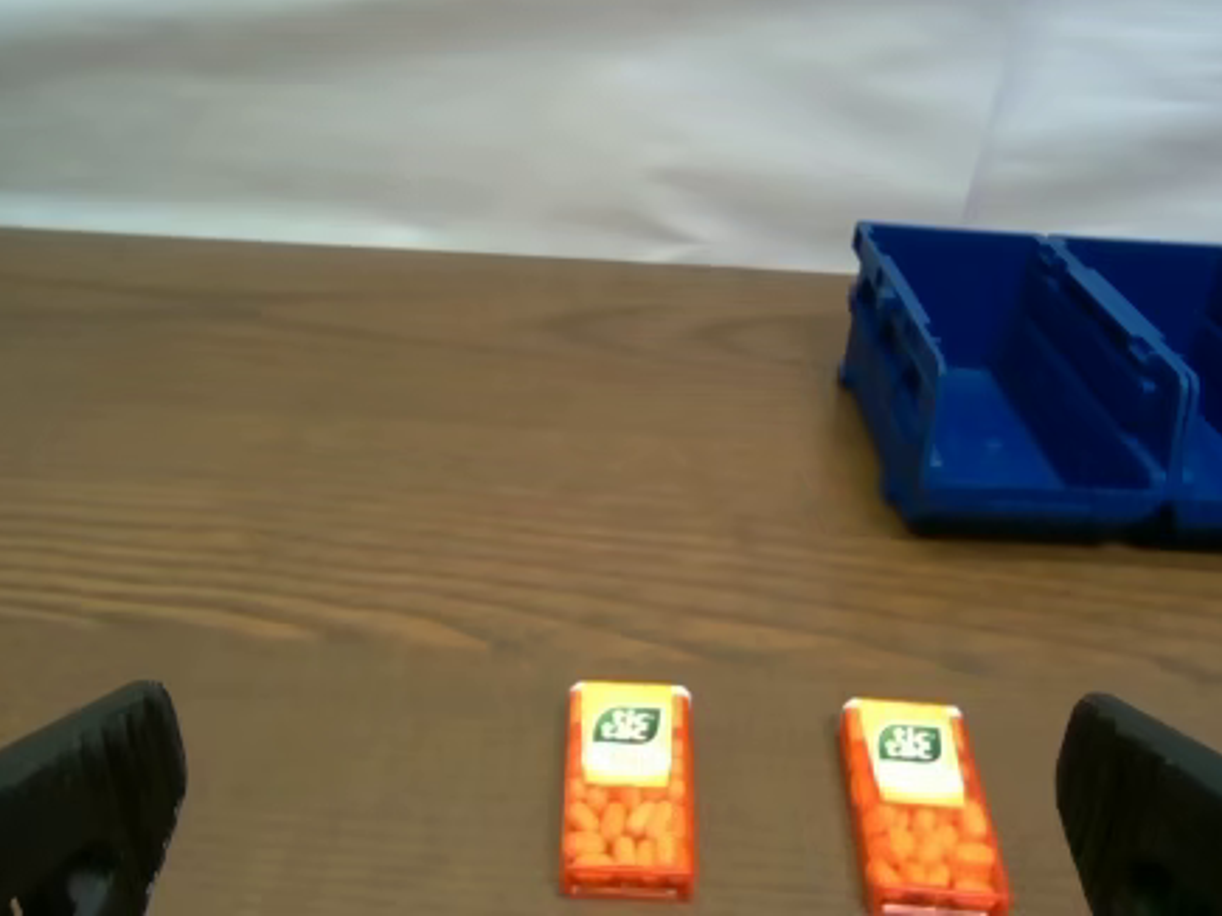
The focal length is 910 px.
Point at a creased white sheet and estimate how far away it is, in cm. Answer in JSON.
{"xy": [616, 82], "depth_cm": 54.8}
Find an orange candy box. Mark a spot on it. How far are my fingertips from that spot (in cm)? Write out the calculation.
Where the fingertips would meet: pixel (604, 749), depth ~ 9.6 cm
Orange candy box: pixel (931, 855), depth ~ 25.5 cm
Ahead = object depth - fingertip depth = 25.5 - 9.6 = 15.9 cm
Right of the fingertips ~ 9.3 cm
Down from the fingertips ~ 8.9 cm
Straight-line distance = sqrt(ahead**2 + right**2 + down**2) = sqrt(15.9**2 + 9.3**2 + 8.9**2) = 20.5 cm
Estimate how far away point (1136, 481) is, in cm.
35.8
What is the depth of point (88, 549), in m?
0.356
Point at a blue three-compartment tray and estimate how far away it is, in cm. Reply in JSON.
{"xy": [1147, 391], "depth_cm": 36.0}
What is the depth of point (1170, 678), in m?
0.321
